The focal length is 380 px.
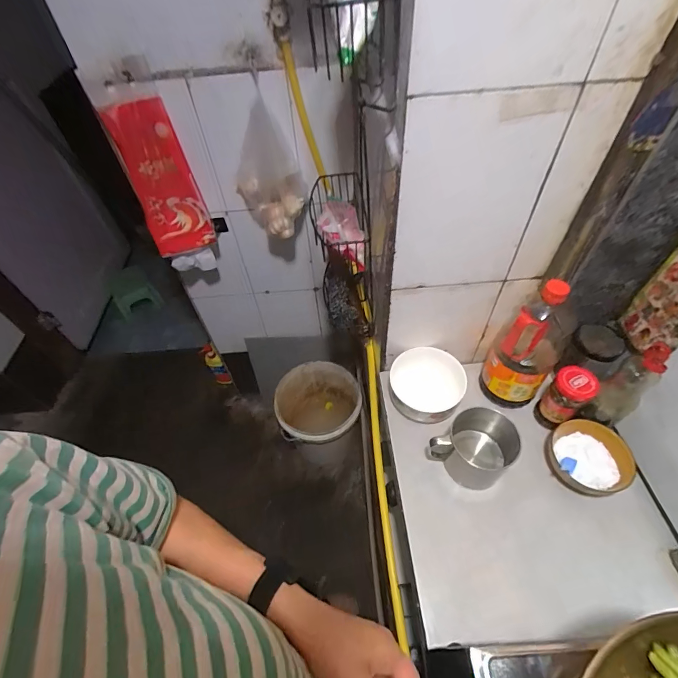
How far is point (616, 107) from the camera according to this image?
449 mm

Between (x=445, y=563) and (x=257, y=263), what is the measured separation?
0.875 metres

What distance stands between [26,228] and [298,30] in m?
1.625

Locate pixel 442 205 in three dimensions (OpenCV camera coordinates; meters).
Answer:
(0.148, -0.190, 0.539)

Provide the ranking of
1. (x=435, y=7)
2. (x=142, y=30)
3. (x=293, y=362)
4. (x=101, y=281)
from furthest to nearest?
(x=101, y=281)
(x=293, y=362)
(x=142, y=30)
(x=435, y=7)

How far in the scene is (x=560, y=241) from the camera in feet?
1.961

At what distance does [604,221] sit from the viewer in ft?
1.858

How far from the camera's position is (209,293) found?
1177mm

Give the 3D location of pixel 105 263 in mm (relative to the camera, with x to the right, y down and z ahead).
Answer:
(-1201, -386, 1938)

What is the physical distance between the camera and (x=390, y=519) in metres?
0.945

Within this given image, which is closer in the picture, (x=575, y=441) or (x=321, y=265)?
(x=575, y=441)

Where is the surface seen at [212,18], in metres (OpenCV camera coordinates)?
(-0.160, -0.407, 0.479)

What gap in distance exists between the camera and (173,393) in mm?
1723

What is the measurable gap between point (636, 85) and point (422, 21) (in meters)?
0.263

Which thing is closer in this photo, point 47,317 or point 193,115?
point 193,115

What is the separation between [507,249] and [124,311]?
1912 millimetres

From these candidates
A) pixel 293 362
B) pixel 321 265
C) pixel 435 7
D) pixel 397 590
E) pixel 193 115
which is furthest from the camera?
pixel 293 362

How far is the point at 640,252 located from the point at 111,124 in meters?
0.997

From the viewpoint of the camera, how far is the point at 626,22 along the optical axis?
0.382 metres

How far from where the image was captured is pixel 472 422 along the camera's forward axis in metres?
0.690

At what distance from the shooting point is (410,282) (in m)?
0.640

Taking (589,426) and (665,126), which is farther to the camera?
(589,426)

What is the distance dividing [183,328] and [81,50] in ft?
4.750
